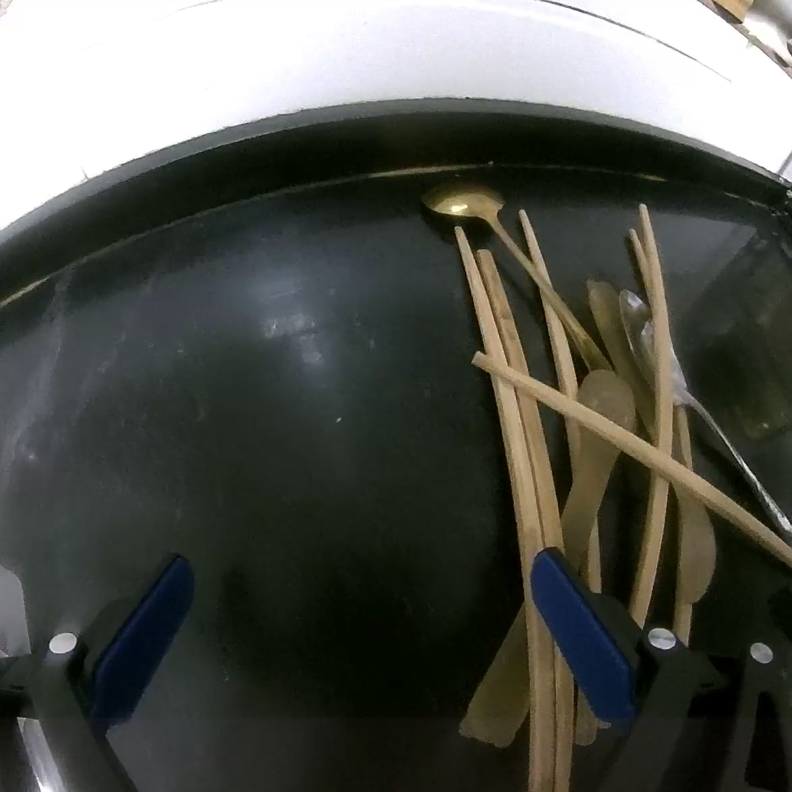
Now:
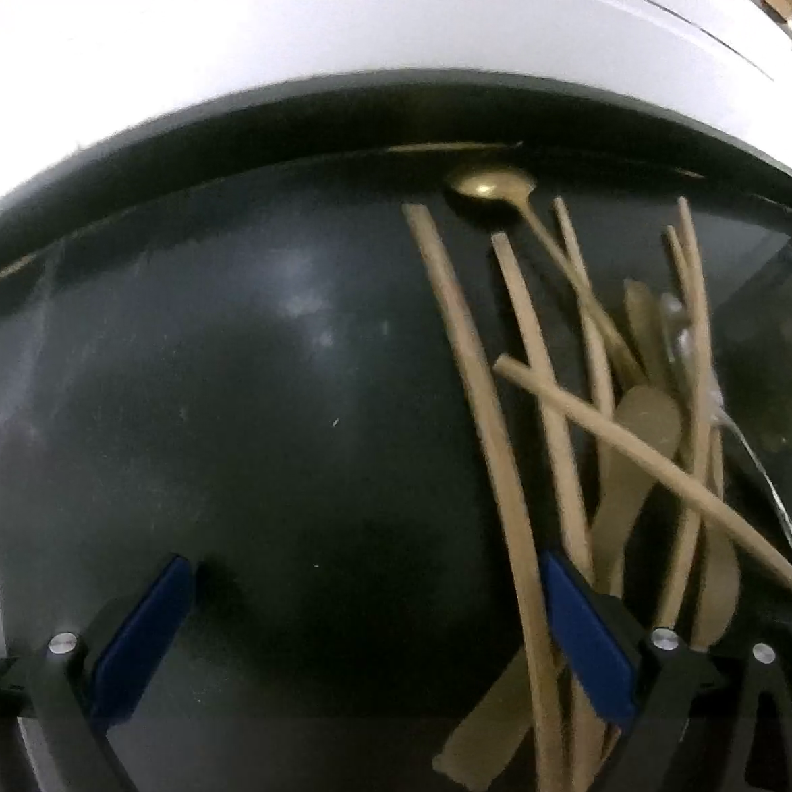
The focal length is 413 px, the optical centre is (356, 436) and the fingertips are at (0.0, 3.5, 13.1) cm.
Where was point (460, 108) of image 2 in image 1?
[434, 134]
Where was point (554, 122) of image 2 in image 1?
[521, 141]
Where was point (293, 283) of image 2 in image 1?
[289, 298]
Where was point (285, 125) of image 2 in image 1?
[278, 156]
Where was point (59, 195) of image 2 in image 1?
[68, 222]
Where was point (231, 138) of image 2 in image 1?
[229, 169]
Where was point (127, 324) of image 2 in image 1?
[138, 339]
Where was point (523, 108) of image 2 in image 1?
[491, 131]
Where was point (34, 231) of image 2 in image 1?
[44, 255]
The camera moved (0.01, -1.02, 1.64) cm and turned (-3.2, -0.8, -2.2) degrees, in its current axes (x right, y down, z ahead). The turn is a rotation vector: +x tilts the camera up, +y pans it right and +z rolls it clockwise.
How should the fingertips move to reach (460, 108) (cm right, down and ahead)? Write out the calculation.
Match in image 1: (434, 134)
Lens distortion: too large to triangulate
Depth ~ 14.7 cm
Right of the camera ~ 5.0 cm
Down from the camera ~ -15.8 cm
From the fingertips = (right, down, depth) - fingertips = (5.0, -15.8, 14.7) - (0.0, 3.5, 13.1) = (5.0, -19.3, 1.6) cm
Would closing now pinch that exact spot? no
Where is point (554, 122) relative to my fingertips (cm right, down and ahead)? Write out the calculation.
Match in image 1: (521, 141)
Lens distortion: too large to triangulate
Depth ~ 15.3 cm
Right of the camera ~ 10.6 cm
Down from the camera ~ -16.8 cm
From the fingertips = (right, down, depth) - fingertips = (10.6, -16.8, 15.3) - (0.0, 3.5, 13.1) = (10.6, -20.3, 2.2) cm
Would closing now pinch that exact spot? no
